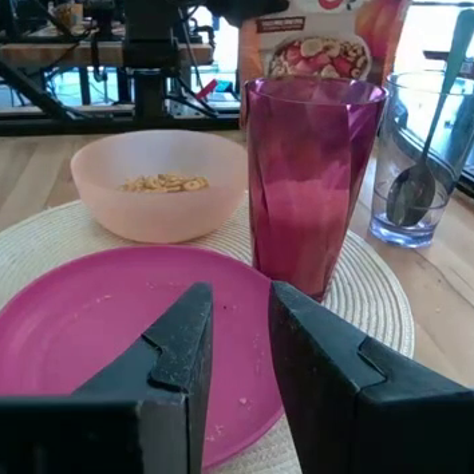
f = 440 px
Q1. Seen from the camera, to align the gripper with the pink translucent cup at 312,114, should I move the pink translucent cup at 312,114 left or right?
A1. left

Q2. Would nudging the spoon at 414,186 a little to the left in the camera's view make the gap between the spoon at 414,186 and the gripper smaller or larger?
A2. smaller

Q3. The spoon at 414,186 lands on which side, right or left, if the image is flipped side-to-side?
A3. left

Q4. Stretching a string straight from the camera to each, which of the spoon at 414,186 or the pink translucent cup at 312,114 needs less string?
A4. the pink translucent cup

